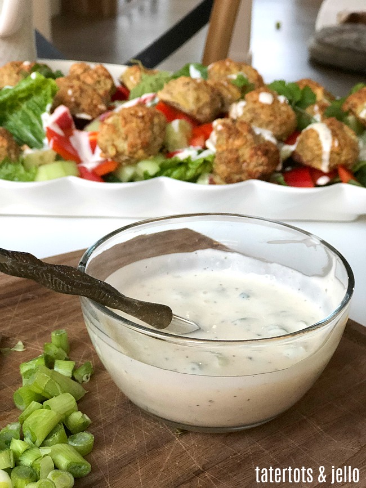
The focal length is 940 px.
In reality, the sliced scallion piece at <54, 384> is 12 millimetres wide.
The longest measurement of the baked meatball at <266, 112> is around 45 millimetres.
Along the camera's viewing axis, the red bell pepper piece at <174, 113> is 636 millimetres out.
The physical width of the glass bowl comes out to 115 millimetres.
The distance between the lens and the glass bowl is 387 millimetres.
